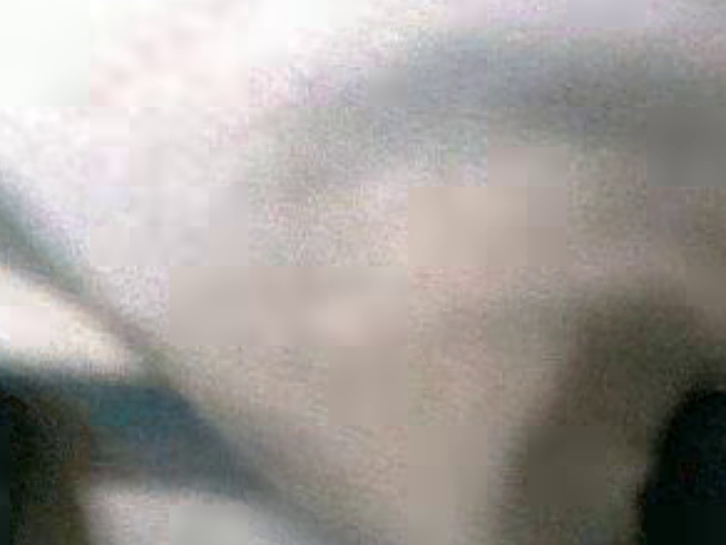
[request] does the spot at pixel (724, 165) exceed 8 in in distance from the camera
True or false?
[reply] False
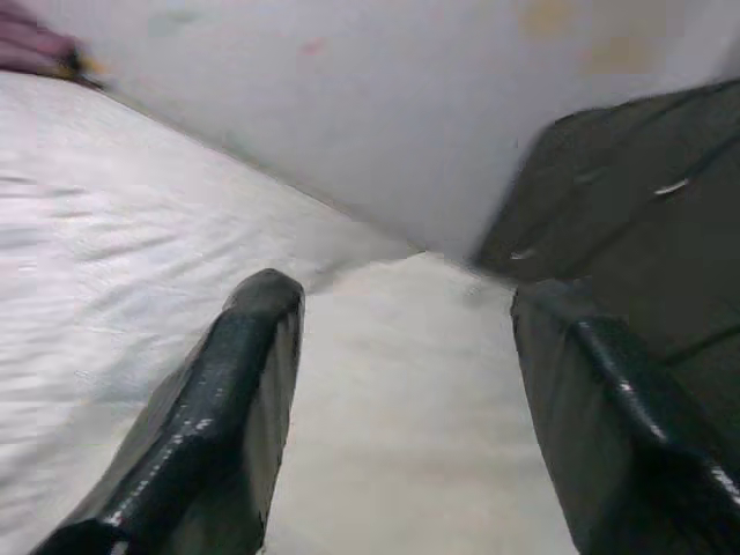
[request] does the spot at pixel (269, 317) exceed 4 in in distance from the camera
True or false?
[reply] False
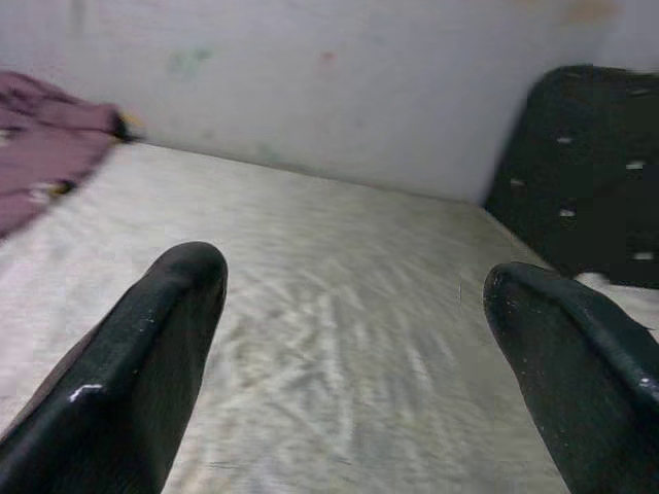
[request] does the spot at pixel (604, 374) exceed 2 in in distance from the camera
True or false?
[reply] True
